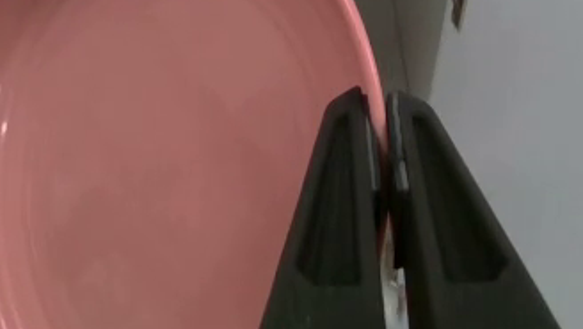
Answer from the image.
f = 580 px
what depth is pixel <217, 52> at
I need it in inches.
6.4 in.
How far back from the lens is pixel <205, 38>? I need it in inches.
6.5 in.
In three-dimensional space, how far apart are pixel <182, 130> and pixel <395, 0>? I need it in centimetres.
71.1 cm.
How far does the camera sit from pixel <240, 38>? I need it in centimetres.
15.8 cm.
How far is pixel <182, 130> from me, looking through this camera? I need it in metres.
0.174 m.
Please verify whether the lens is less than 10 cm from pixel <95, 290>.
No.
